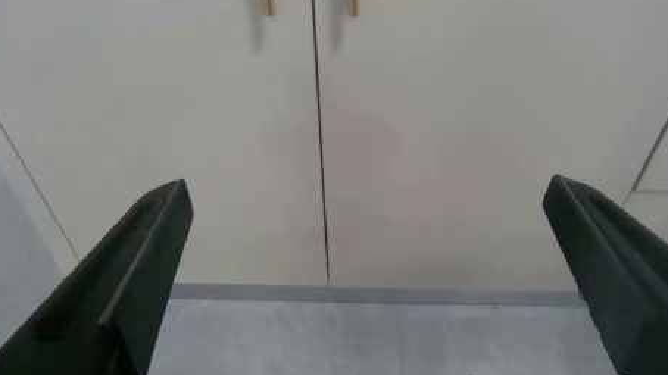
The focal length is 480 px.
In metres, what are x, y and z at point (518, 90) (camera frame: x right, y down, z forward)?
(0.212, -0.111, 0.546)

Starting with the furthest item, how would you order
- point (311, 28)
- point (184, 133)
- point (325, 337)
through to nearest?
point (325, 337), point (184, 133), point (311, 28)

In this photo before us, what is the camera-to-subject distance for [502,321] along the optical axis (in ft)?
2.747

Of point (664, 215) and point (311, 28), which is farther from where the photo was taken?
point (664, 215)

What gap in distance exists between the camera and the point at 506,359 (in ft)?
2.551

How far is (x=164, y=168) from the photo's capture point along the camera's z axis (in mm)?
637

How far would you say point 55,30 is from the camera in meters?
0.524

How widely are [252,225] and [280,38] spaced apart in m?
0.290

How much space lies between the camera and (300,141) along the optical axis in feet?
1.985

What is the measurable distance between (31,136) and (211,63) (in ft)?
0.898

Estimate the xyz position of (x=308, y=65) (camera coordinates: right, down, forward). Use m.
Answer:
(-0.029, -0.136, 0.539)

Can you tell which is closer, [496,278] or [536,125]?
[536,125]

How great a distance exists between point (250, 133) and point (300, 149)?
6.6cm

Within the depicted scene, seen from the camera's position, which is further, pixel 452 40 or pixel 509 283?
pixel 509 283

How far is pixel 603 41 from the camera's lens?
0.505 m

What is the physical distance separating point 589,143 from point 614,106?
54mm

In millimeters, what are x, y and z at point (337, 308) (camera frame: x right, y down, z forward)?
(7, 227, 873)

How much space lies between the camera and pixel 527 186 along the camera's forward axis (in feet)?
2.076

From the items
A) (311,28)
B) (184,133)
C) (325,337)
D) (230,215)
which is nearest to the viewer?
(311,28)

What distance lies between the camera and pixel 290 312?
86.6cm

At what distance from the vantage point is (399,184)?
0.641m

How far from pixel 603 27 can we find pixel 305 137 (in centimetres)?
35.2

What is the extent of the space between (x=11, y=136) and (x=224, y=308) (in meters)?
0.452
